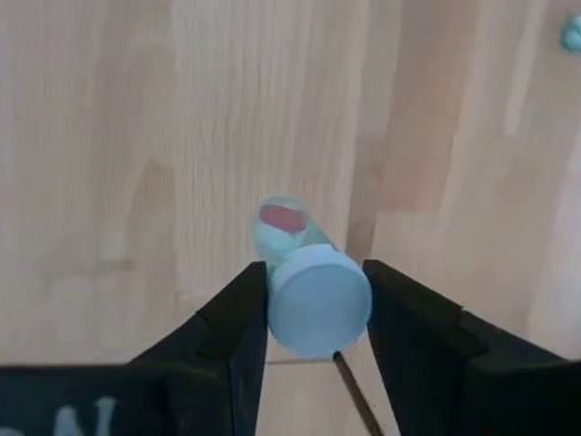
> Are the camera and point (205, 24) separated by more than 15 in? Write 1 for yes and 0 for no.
0
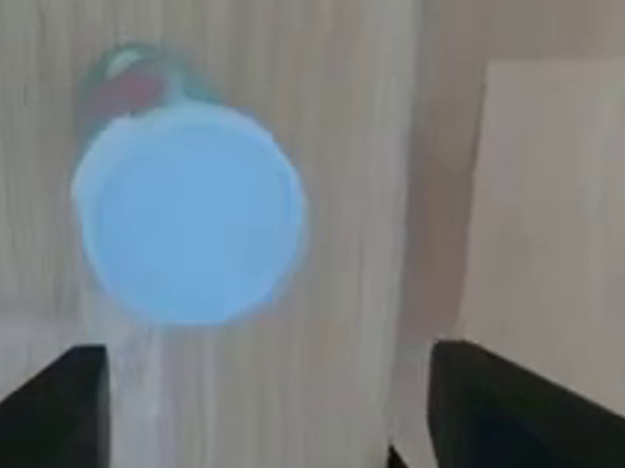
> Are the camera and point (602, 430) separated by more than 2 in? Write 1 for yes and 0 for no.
1
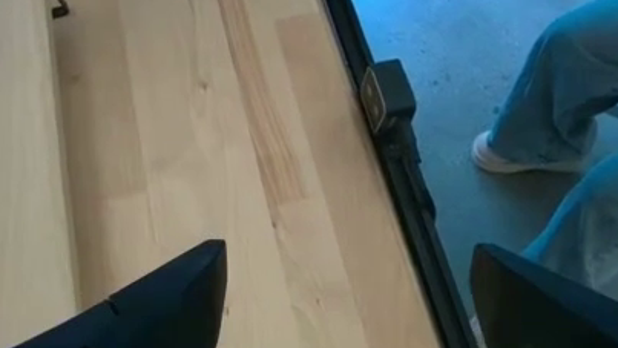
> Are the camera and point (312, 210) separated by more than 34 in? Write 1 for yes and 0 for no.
0
